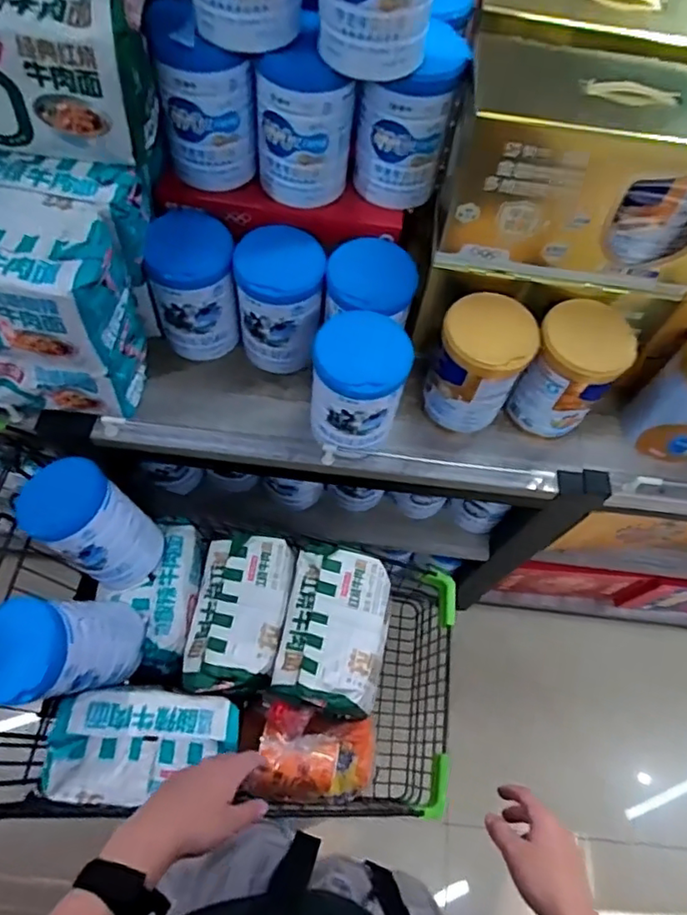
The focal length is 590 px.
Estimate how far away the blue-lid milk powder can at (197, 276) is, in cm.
91.2
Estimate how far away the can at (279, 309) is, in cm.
89.4
